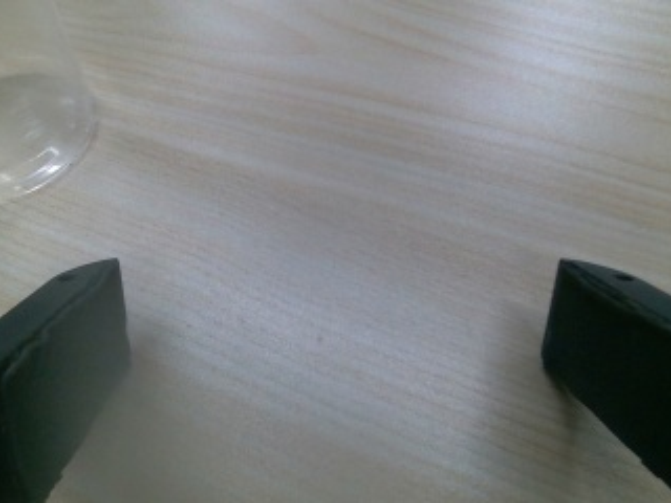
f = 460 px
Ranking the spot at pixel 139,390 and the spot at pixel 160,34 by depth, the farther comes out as the spot at pixel 160,34.
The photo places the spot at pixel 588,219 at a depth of 0.124 m.
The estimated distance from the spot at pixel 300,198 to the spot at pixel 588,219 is 0.075 m.
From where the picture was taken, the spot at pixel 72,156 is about 0.118 m away.
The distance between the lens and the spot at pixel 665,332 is 0.068 m.
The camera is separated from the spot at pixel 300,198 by 0.119 m.
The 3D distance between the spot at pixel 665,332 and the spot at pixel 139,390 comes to 0.093 m.
